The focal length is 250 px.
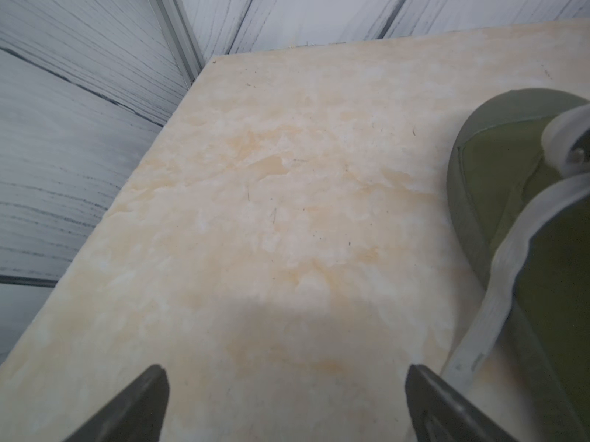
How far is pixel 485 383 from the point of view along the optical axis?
4.90 inches

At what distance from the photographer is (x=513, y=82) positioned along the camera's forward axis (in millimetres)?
253

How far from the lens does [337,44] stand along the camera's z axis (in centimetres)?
35.3

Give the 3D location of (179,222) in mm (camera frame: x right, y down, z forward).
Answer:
(-101, 2, 209)

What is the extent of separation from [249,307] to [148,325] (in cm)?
7.2

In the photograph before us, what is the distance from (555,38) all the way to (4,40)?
528 mm

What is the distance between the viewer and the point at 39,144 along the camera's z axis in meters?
0.233

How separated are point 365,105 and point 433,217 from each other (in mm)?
139

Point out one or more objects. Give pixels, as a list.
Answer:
- green shoe (549,248)

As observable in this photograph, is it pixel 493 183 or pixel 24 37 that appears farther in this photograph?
pixel 24 37

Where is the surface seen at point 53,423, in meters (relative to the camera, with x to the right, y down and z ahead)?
(-0.144, 0.113, 0.132)

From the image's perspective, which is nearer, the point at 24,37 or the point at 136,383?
the point at 136,383

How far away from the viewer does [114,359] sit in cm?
15.0

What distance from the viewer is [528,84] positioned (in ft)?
0.818

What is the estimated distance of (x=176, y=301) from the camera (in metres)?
0.168

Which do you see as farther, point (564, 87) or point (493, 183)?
point (564, 87)

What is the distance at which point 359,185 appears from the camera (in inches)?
8.15

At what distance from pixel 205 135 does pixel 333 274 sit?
20.6 cm
